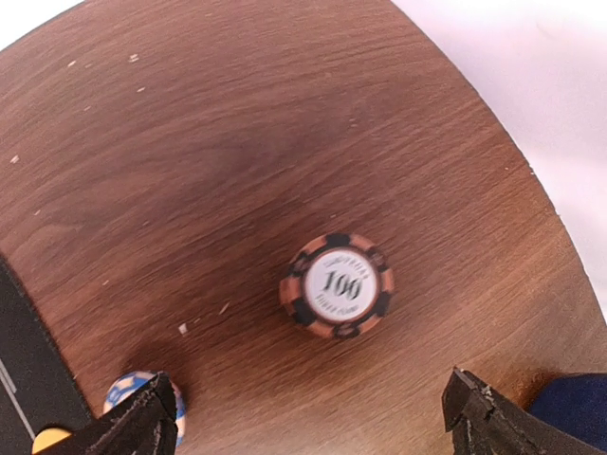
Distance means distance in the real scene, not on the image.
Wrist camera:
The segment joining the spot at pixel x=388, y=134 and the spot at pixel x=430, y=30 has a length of 0.129 m.
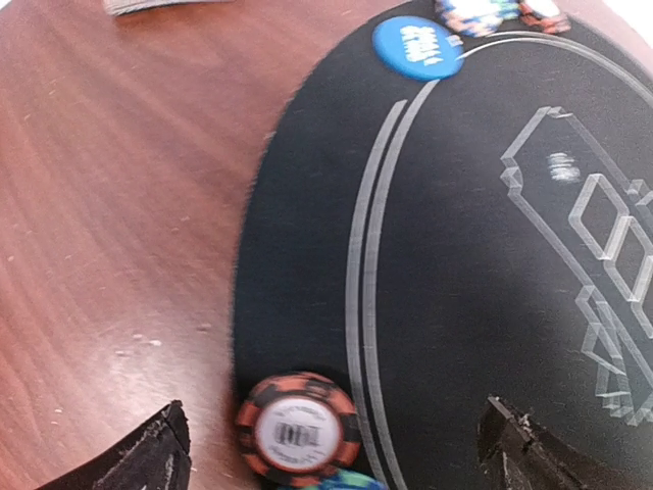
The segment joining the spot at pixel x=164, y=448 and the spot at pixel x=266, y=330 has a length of 0.058 m.
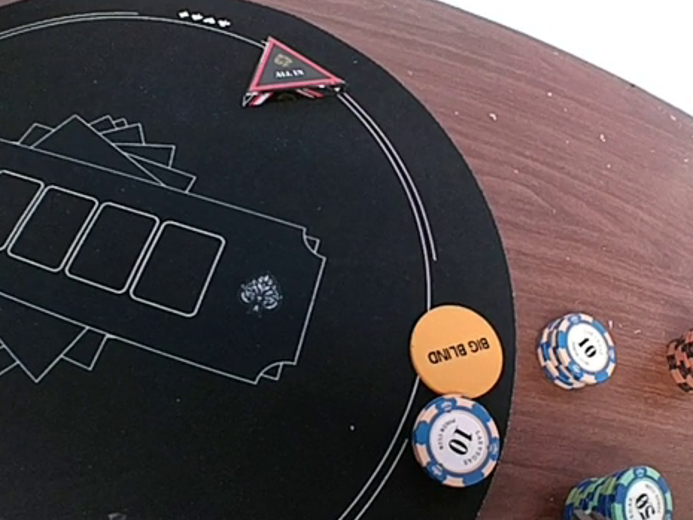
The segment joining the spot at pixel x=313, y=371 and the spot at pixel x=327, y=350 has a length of 0.012 m.
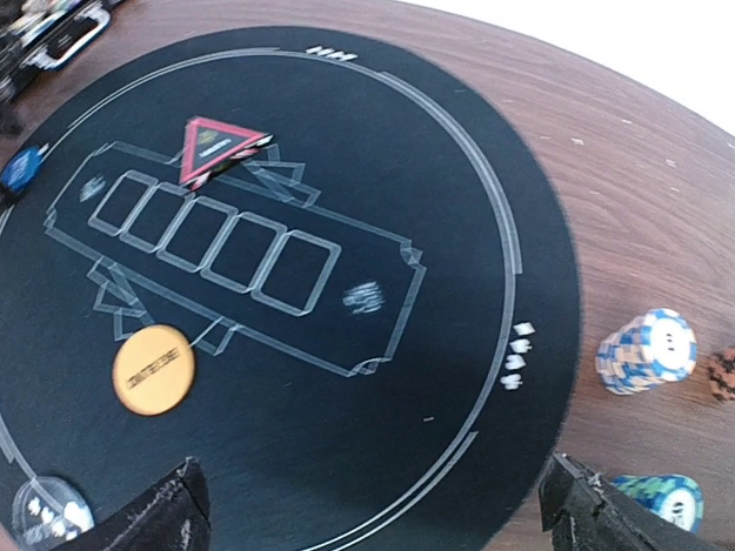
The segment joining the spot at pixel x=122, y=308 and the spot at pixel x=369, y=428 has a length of 0.160 m.
